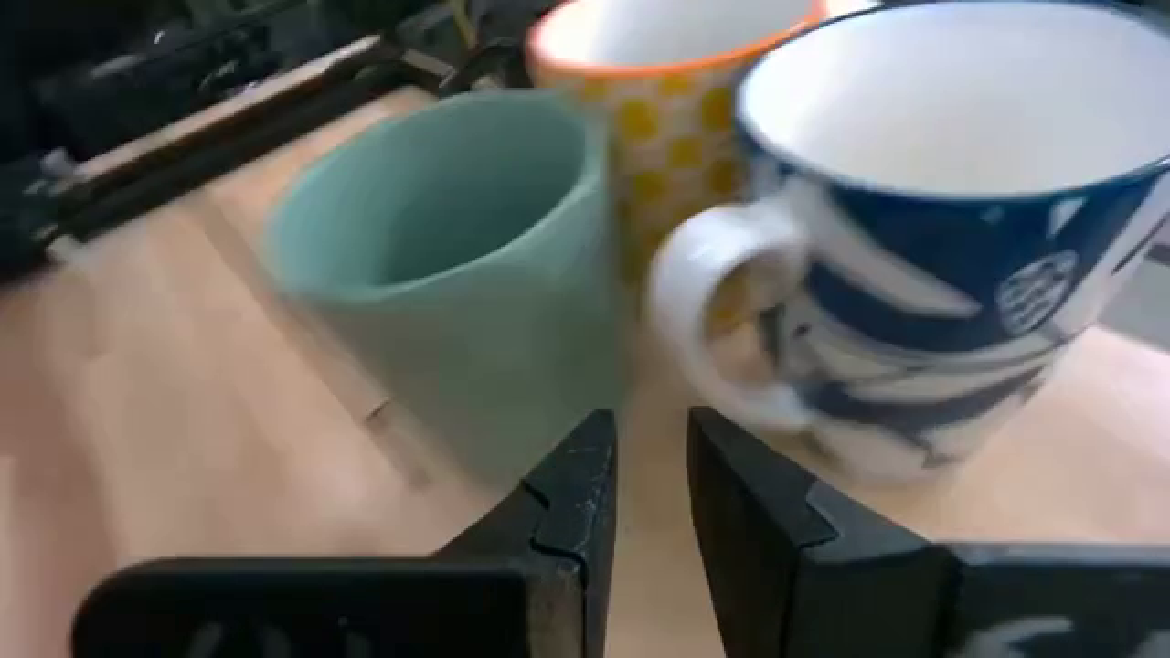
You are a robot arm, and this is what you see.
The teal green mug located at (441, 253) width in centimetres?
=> 10.6
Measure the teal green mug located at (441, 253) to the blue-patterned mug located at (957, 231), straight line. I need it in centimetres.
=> 14.8
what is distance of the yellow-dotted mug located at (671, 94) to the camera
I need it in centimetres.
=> 14.7
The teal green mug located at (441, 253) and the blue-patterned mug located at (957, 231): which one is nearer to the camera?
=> blue-patterned mug
